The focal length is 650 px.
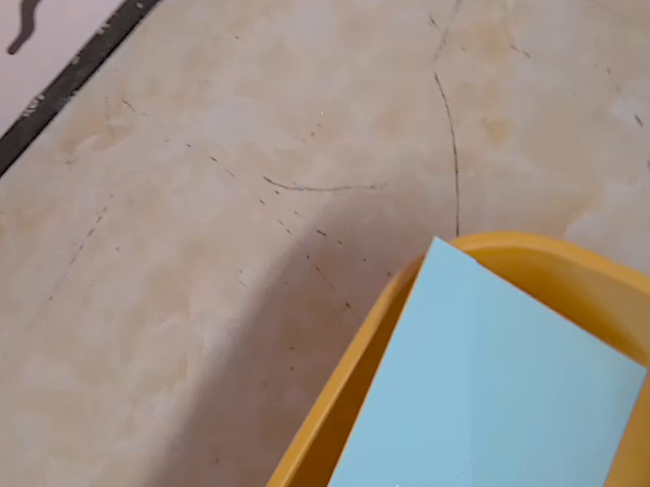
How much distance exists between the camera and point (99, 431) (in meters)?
0.344

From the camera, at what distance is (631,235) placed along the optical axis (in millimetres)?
358

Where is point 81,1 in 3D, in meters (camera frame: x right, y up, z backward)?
(-0.163, 0.157, -0.419)

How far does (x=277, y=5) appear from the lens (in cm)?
40.9

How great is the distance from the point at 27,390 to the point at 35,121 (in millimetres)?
177

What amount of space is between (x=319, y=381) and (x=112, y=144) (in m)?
0.182

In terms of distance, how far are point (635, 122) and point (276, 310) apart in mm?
183

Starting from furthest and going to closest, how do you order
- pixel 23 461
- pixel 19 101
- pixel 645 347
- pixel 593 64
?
pixel 19 101 → pixel 593 64 → pixel 23 461 → pixel 645 347

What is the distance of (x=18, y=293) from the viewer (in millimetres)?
369

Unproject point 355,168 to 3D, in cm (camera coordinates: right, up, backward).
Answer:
(1.2, 3.8, -37.6)

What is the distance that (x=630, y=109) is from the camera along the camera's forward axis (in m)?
0.374

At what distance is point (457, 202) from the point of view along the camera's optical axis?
0.367 metres

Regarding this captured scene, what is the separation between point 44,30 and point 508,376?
0.332m

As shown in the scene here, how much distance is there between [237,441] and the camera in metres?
0.339

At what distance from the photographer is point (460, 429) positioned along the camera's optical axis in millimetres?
272

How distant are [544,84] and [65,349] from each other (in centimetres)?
28.2

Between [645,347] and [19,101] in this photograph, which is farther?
[19,101]

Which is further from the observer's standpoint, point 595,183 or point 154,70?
point 154,70

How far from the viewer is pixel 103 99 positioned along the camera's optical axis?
1.320ft

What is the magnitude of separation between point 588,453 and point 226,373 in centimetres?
15.3

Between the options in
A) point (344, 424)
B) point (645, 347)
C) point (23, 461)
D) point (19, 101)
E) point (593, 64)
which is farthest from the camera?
point (19, 101)

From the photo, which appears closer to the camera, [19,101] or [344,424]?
[344,424]

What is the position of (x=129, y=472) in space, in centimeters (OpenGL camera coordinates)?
(-10.3, -11.6, -33.8)
